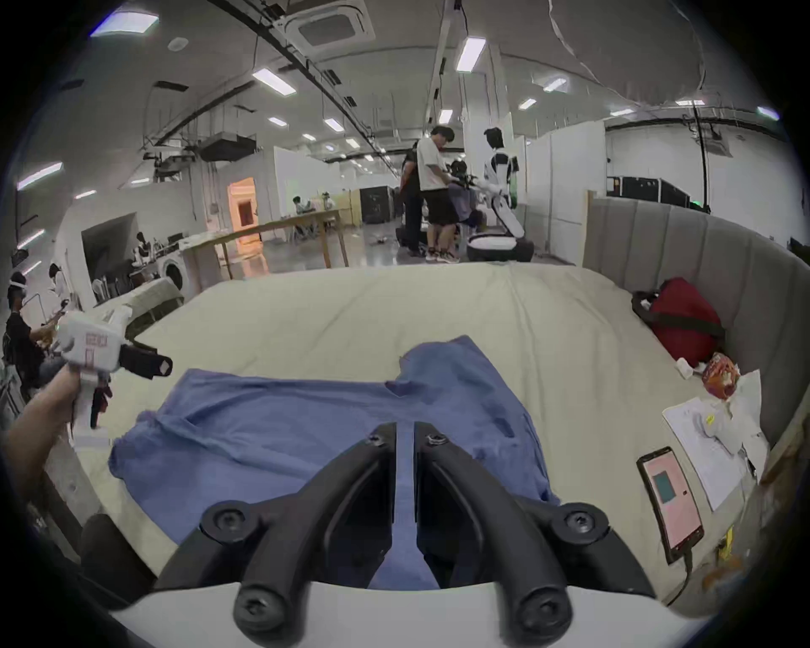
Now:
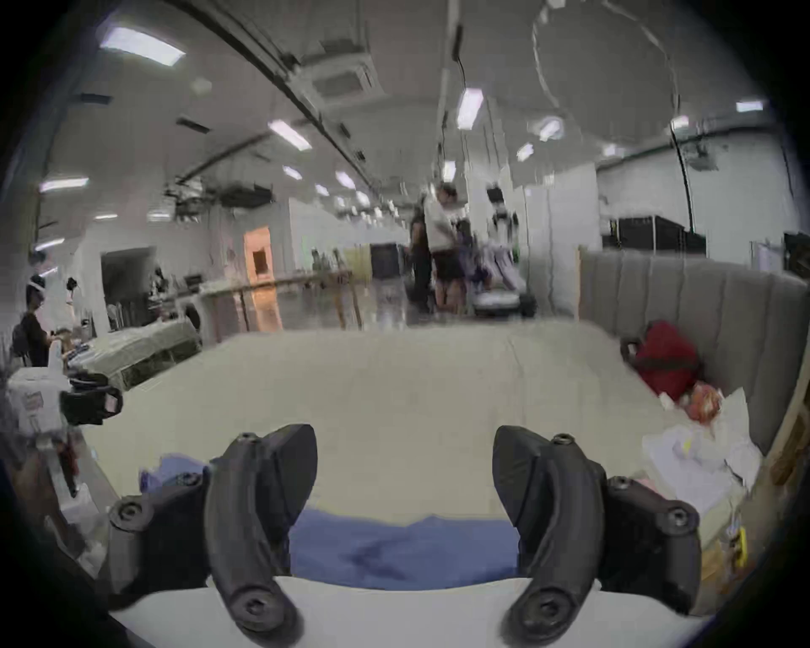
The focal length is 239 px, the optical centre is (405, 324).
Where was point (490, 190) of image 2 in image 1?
[489, 131]
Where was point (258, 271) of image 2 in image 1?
[244, 222]
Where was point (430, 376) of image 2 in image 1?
[420, 317]
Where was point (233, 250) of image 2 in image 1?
[217, 204]
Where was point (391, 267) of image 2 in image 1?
[381, 211]
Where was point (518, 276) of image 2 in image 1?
[515, 221]
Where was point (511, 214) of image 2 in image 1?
[512, 158]
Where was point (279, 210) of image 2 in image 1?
[264, 159]
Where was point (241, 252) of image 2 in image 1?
[225, 205]
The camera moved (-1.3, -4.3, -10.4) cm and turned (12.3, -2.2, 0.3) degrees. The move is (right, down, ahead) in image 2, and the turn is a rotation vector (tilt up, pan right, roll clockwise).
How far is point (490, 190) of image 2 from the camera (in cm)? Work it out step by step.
Match in image 1: (489, 131)
Lens distortion: too large to triangulate
Depth by eye ≈ 226.8 cm
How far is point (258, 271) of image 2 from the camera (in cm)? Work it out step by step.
Match in image 1: (244, 222)
Lens distortion: too large to triangulate
Depth by eye ≈ 686.3 cm
